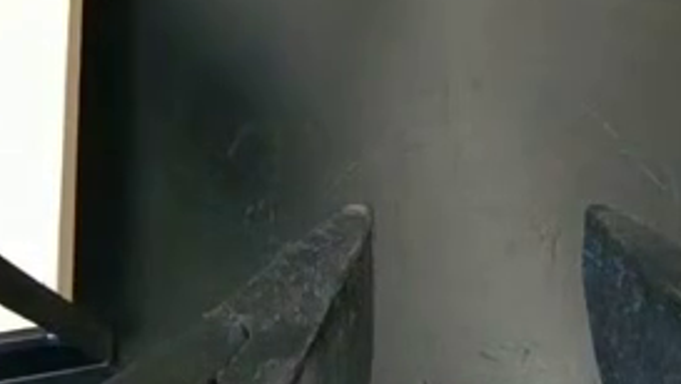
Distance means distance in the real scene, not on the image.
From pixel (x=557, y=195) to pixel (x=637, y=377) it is 20 cm.
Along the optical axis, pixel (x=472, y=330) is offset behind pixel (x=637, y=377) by 18 cm.
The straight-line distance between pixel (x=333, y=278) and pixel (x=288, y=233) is 20 cm.
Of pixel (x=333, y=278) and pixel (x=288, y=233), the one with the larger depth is pixel (x=288, y=233).
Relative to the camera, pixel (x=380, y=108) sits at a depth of 30 cm.
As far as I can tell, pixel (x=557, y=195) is 28 cm from the camera.
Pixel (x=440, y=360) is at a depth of 26 cm.
